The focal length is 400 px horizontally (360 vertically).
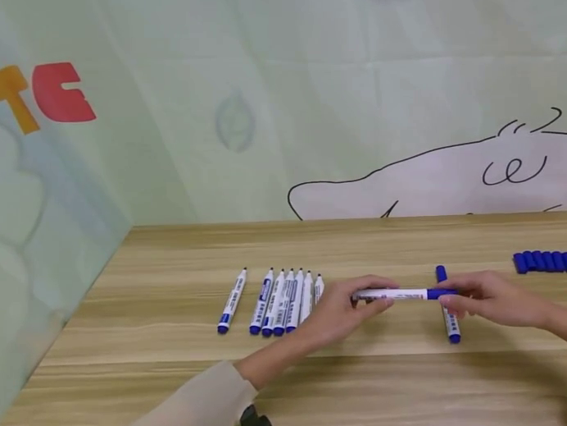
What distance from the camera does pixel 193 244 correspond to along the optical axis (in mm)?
768

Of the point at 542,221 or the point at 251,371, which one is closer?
the point at 251,371

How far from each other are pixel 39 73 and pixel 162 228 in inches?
12.78

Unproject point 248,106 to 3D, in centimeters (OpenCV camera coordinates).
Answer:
(-5.1, -18.1, 63.0)

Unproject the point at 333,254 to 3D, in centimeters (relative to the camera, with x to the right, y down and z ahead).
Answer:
(8.6, 7.9, 69.0)

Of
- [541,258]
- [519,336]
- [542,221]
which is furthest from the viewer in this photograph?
[542,221]

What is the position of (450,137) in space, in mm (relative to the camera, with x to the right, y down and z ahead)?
(271, -137, 616)

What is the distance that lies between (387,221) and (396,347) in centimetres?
27.6

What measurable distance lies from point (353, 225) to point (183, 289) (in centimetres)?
31.0

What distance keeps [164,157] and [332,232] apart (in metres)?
0.32

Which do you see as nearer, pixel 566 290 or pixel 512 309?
pixel 512 309

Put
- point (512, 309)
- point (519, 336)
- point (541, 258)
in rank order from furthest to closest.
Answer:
point (541, 258)
point (519, 336)
point (512, 309)

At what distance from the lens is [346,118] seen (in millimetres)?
613

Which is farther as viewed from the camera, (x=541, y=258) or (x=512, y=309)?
(x=541, y=258)

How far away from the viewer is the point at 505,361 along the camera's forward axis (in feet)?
1.60

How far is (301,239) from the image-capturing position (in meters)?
0.73

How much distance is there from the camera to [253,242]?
0.74m

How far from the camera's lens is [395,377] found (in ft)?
1.67

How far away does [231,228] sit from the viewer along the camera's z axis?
0.79 m

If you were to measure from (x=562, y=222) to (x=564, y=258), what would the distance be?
10.7 centimetres

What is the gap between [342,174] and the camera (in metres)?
0.69

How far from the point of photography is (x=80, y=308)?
706 mm

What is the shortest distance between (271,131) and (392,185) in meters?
0.24
